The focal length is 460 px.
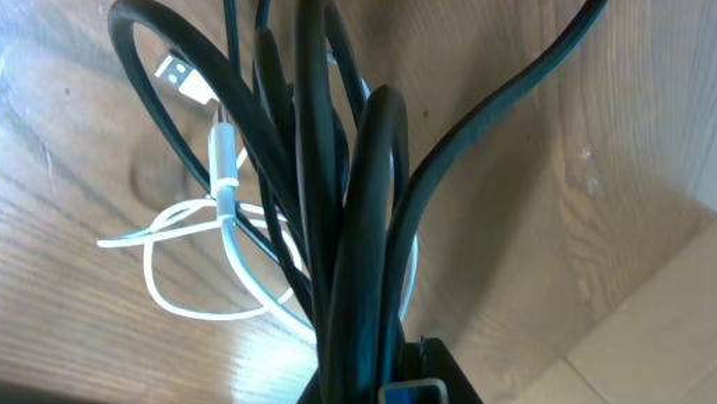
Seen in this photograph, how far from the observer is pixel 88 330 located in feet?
0.912

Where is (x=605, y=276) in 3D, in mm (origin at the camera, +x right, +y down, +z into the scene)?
(390, 117, 686)

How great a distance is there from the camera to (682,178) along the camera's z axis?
0.608 meters

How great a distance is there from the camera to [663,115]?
1.548 ft

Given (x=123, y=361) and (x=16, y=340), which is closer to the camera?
(x=16, y=340)

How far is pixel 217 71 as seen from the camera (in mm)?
91

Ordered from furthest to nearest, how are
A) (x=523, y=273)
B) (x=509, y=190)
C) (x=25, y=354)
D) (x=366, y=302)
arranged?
1. (x=523, y=273)
2. (x=509, y=190)
3. (x=25, y=354)
4. (x=366, y=302)

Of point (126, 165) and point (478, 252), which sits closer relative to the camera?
point (126, 165)

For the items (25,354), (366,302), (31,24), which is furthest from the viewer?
(25,354)

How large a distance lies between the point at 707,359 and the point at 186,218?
85.9cm

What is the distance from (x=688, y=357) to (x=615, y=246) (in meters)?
0.293

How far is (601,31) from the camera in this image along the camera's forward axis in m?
0.341

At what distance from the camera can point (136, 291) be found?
0.913 ft

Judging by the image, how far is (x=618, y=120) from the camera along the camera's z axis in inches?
16.98

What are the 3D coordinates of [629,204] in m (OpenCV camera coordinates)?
(0.354, 0.004, 0.567)

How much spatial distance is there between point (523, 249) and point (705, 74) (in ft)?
0.900

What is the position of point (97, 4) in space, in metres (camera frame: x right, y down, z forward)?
(-0.104, -0.079, 0.188)

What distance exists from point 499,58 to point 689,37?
9.72 inches

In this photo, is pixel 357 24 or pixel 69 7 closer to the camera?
pixel 69 7

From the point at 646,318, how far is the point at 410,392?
91.3 centimetres

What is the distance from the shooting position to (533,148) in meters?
0.388

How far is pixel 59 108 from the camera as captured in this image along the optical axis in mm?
203

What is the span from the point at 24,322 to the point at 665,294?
0.929 meters
